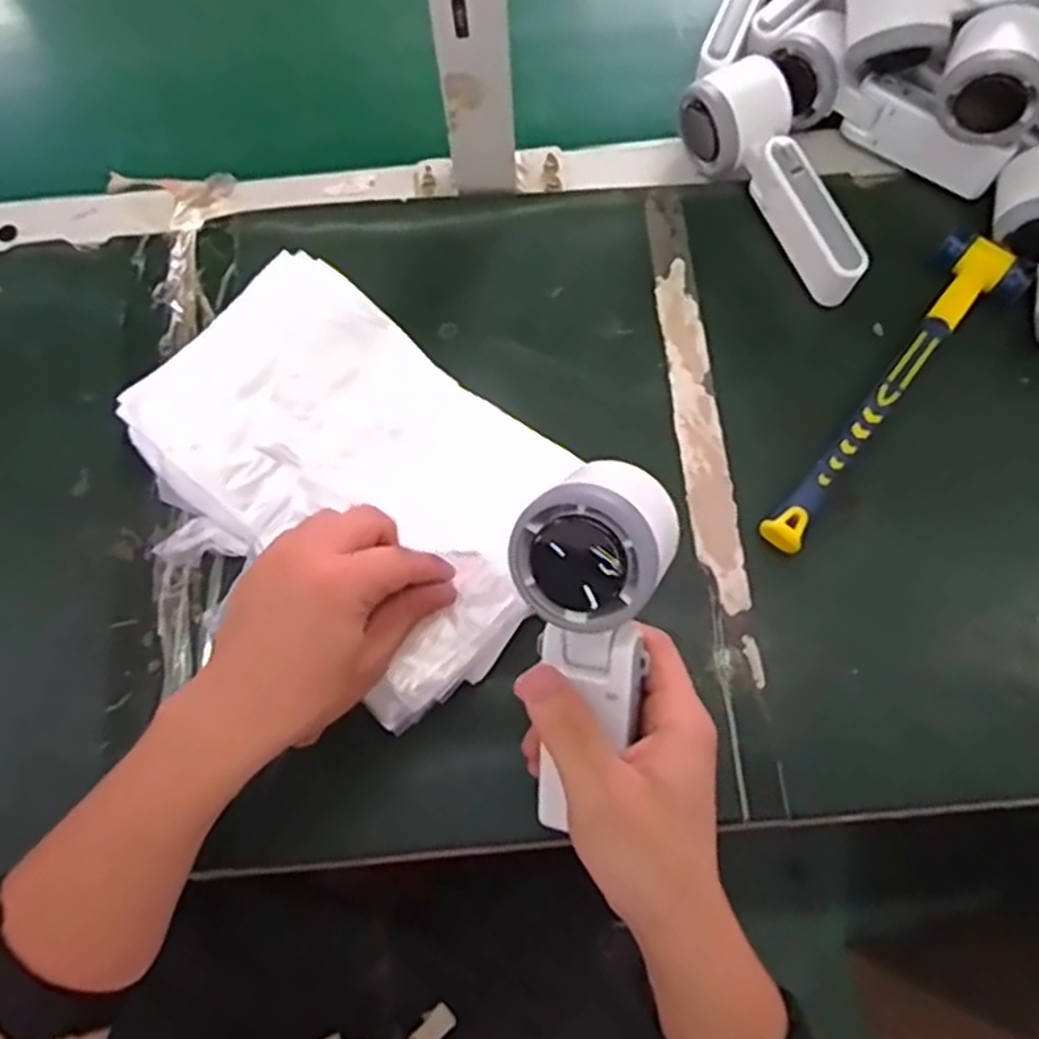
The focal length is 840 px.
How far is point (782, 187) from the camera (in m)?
0.506
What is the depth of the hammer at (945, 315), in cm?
50.6
